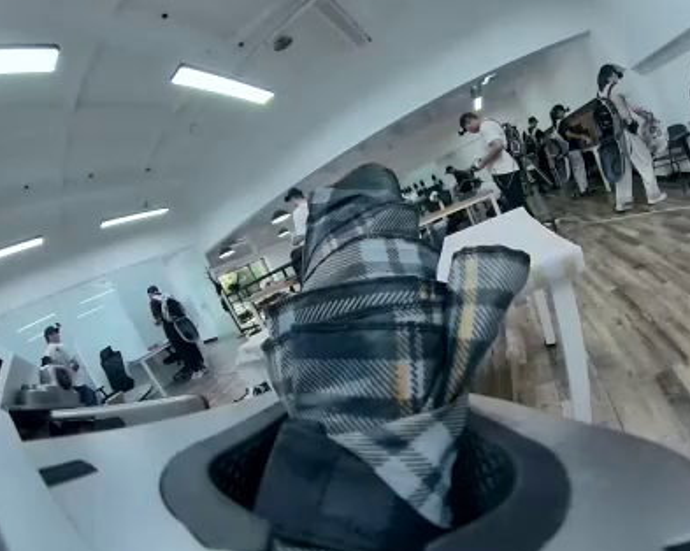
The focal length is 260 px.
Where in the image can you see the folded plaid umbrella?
[376, 332]

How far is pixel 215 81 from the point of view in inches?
81.68

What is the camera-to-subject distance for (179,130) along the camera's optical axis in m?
3.754

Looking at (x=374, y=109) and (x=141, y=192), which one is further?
(x=141, y=192)

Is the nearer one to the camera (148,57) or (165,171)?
(148,57)

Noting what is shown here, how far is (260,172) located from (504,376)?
16.029 ft

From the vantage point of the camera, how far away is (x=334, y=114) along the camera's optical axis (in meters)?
3.744

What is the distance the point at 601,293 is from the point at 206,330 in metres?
7.260

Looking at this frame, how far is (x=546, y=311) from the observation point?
3.932 ft

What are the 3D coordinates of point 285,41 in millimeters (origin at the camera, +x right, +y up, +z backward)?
(-609, 2229, -1990)

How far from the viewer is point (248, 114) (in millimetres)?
4079

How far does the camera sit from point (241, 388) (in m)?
3.050

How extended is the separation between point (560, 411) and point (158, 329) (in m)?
6.124

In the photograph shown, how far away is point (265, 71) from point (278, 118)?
962 millimetres

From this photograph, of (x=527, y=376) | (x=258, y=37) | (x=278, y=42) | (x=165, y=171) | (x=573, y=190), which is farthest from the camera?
(x=165, y=171)

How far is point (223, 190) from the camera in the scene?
17.189ft

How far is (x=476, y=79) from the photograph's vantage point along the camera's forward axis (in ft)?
9.064

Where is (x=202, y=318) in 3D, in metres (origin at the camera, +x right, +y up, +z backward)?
(-3.514, -1.091, -6.193)
